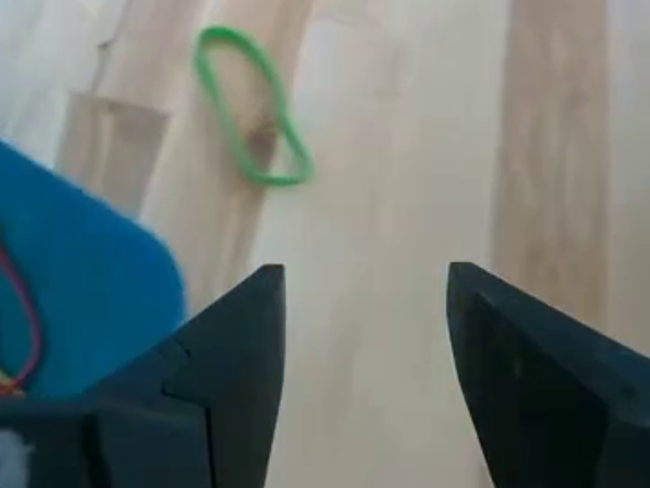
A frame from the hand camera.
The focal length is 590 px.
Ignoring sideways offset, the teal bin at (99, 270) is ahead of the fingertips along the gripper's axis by 9 centimetres.
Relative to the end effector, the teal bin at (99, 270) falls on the left.
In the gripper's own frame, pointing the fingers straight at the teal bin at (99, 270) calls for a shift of 9 centimetres left and 4 centimetres down.
